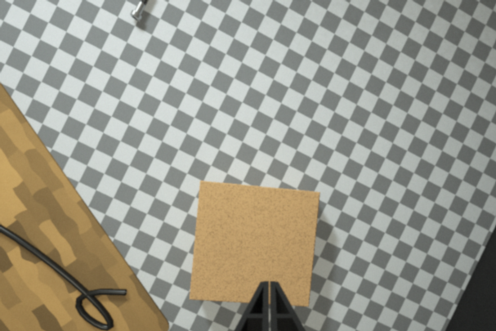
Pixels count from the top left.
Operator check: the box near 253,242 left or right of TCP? Left
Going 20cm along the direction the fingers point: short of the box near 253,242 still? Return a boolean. False
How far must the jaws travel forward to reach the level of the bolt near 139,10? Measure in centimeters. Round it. Around 17cm
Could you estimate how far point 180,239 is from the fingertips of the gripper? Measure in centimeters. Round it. Around 16cm
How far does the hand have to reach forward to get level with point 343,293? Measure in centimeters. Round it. Around 13cm
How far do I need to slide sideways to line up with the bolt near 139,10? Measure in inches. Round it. Left: 5in
